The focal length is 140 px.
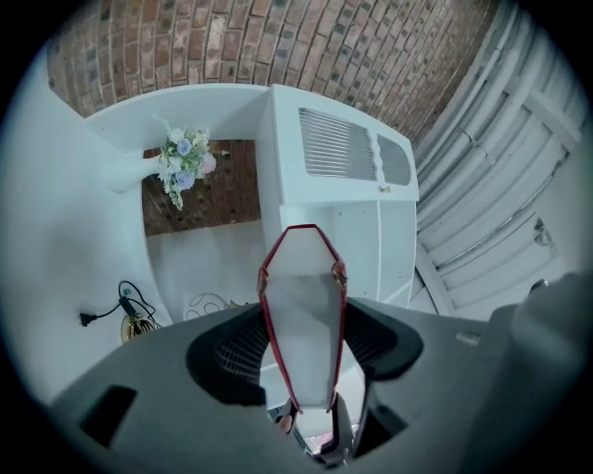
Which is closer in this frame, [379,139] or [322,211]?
[379,139]

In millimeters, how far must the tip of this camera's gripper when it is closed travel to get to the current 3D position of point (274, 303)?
40

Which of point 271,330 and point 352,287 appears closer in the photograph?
point 271,330

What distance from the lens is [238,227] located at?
0.977 meters

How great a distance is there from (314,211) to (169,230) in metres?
1.011

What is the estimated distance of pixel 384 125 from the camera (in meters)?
0.396

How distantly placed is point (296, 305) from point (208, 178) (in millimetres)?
790

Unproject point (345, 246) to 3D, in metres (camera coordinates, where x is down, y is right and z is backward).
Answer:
(0.053, 0.199, -0.586)

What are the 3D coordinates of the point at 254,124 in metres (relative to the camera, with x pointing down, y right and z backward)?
(-0.352, -0.143, -0.367)

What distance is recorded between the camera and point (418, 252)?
1229 mm

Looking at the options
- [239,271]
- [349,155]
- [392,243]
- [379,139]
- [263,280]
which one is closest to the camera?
[263,280]

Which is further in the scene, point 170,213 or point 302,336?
point 170,213

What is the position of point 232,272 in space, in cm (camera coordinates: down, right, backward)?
(23.9, -41.8, -80.7)

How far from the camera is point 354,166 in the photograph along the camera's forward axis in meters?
0.346

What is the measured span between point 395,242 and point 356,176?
1.629 ft

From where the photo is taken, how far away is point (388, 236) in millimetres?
673

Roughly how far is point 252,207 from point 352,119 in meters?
0.773

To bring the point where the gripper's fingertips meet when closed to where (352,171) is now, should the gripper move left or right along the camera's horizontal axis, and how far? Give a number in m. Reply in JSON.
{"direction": "right", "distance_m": 0.136}

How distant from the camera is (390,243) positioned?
2.197 ft

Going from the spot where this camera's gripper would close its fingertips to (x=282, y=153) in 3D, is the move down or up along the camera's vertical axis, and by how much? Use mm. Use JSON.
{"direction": "up", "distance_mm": 218}

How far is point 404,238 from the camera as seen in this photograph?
600 mm

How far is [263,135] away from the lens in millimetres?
335

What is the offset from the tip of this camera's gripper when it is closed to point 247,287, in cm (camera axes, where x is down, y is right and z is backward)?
(27.5, -32.4, -69.5)

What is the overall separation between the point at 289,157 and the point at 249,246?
0.772m

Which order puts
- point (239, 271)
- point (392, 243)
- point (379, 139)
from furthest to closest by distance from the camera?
point (239, 271) → point (392, 243) → point (379, 139)

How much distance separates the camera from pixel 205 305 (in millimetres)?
658
